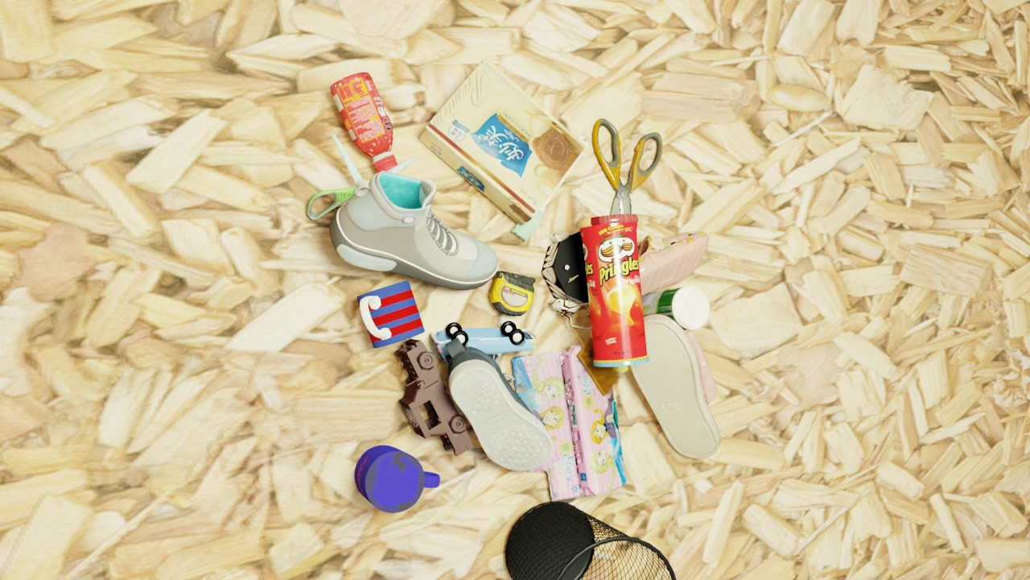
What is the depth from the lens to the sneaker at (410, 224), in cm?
99.7
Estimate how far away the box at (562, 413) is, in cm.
112.2
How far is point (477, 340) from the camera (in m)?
1.05
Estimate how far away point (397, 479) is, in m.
0.96
